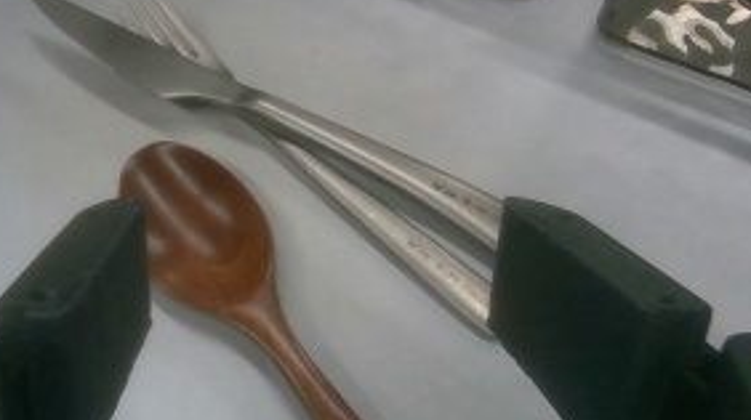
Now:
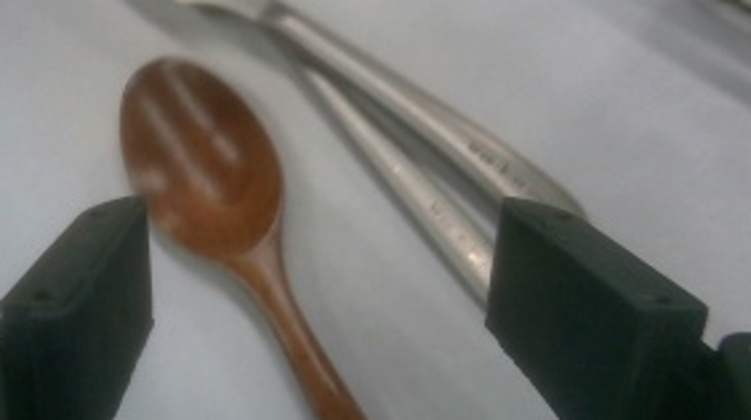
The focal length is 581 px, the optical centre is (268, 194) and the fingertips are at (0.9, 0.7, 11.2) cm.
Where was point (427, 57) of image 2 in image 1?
[385, 120]
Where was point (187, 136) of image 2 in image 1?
[181, 206]
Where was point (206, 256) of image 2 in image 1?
[206, 310]
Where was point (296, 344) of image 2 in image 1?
[301, 377]
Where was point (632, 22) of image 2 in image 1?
[554, 73]
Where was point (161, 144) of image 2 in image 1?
[158, 215]
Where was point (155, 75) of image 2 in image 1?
[150, 156]
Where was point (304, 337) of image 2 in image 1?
[307, 370]
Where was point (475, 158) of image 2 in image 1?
[439, 195]
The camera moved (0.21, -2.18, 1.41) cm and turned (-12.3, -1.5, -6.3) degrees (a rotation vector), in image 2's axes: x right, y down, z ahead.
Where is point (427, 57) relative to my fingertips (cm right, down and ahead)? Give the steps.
In image 1: (385, 120)
Lens distortion: small
Corrected for the turn = (385, 120) rotated by (12.3, 1.5, 6.3) degrees = (422, 2)
Disparity in y = 2 - 57 = -55 px
Pixels from centre = 2 - 194 = -192 px
Depth = (focal length × move down - pixels from centre × move ahead) / disparity = (581 × (-2.18) - (-192) × 1.41) / (-55) = (-1266.58 - (-270.72)) / (-55) = -995.86 / (-55) = 18.1 cm
Right of the camera = (x - centre x) × depth / focal length = (427 - 268) × 18.1 / 581 = 5.0 cm
Down from the camera = (y - centre y) × depth / focal length = (57 - 194) × 18.1 / 581 = -4.3 cm
Offset = (right, down, depth) - fingertips = (5.0, -4.3, 18.1) - (0.9, 0.7, 11.2) = (4.1, -5.0, 6.9) cm
Between the fingers? no
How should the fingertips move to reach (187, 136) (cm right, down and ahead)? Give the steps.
In image 1: (181, 206)
Lens distortion: small
Corrected for the turn = (181, 206) rotated by (12.3, 1.5, 6.3) degrees = (201, 71)
Disparity in y = 71 - 136 = -65 px
Pixels from centre = 71 - 194 = -123 px
Depth = (focal length × move down - pixels from centre × move ahead) / disparity = (581 × (-2.18) - (-123) × 1.41) / (-65) = (-1266.58 - (-173.43)) / (-65) = -1093.15 / (-65) = 16.8 cm
Right of the camera = (x - centre x) × depth / focal length = (187 - 268) × 16.8 / 581 = -2.3 cm
Down from the camera = (y - centre y) × depth / focal length = (136 - 194) × 16.8 / 581 = -1.7 cm
Offset = (right, down, depth) - fingertips = (-2.3, -1.7, 16.8) - (0.9, 0.7, 11.2) = (-3.2, -2.4, 5.6) cm
Between the fingers? no
